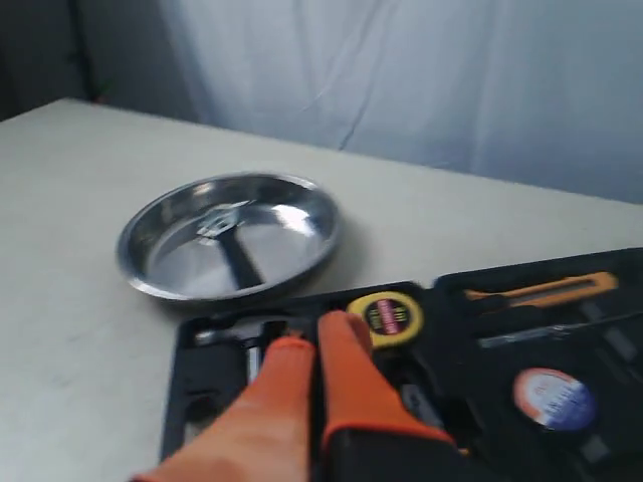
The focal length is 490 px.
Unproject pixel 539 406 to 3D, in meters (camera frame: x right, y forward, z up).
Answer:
(0.143, 0.327, -0.122)

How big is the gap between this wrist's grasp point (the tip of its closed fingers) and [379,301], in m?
0.292

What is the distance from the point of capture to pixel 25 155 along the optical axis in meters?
0.761

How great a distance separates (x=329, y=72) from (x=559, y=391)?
0.553m

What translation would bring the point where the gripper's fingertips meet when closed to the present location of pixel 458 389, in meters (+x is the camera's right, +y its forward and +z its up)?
(0.094, 0.215, -0.082)

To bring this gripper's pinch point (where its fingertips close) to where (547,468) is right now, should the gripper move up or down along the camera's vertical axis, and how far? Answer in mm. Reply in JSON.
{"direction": "down", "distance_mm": 113}

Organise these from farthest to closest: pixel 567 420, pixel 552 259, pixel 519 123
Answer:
1. pixel 519 123
2. pixel 552 259
3. pixel 567 420

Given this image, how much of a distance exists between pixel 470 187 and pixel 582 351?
0.915 feet

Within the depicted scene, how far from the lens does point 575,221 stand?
1.760 ft

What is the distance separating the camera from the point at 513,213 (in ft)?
1.820

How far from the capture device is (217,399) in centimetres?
33.6

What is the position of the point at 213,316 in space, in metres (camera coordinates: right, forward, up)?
(-0.086, 0.399, -0.078)

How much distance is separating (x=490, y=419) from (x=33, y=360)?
35.7 cm

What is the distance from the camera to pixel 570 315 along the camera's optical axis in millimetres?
399

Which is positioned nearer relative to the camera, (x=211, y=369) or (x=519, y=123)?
(x=211, y=369)

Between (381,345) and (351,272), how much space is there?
123 mm

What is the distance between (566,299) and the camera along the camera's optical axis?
414 millimetres

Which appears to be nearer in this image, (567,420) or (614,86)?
(567,420)

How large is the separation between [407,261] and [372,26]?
355 mm

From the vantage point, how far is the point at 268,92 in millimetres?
828

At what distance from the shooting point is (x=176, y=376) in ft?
1.167

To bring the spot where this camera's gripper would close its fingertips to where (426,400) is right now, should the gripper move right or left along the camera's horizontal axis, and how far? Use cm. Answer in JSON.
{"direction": "right", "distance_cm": 7.2}

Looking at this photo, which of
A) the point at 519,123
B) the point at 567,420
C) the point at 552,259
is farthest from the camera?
the point at 519,123

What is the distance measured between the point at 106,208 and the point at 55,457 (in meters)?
0.333

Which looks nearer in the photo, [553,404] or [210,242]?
[553,404]

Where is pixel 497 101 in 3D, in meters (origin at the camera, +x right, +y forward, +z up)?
(0.227, 0.638, 0.151)

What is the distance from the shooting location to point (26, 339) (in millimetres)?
432
